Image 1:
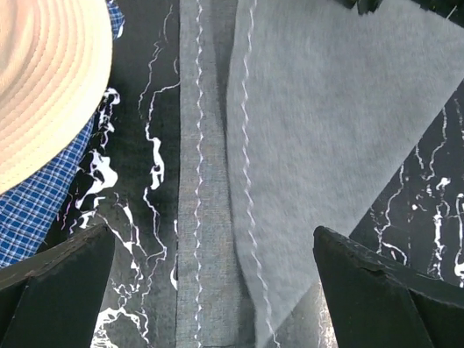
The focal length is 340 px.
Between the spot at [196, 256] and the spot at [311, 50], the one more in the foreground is the spot at [196, 256].
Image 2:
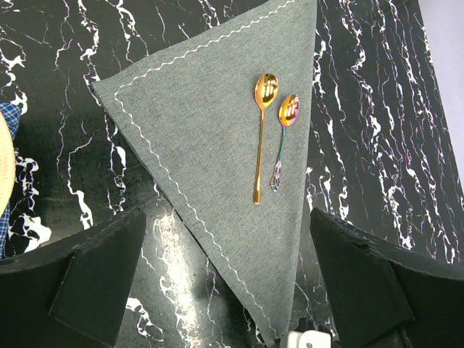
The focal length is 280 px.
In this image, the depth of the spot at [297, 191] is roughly 47.4 centimeters.
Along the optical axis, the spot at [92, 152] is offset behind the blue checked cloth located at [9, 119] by 11.2 centimeters.
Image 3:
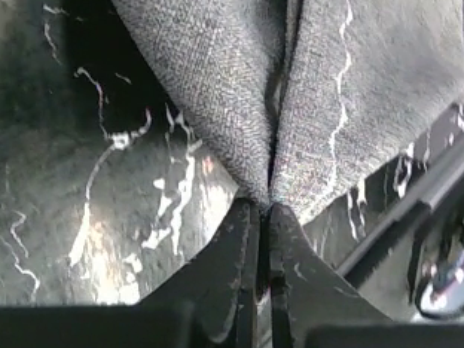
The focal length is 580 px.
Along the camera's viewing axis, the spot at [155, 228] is 20.2 centimeters out.
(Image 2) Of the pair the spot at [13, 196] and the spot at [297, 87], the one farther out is the spot at [297, 87].
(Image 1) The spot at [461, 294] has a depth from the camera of 7.8 centimeters.
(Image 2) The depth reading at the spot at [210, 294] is 40.1 centimeters.
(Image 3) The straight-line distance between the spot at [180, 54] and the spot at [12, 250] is 6.9 centimeters.
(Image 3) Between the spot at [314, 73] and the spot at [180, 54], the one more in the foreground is the spot at [180, 54].
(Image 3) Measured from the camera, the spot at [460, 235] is 49.9 centimeters away.
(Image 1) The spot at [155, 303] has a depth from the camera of 33.1 centimeters.
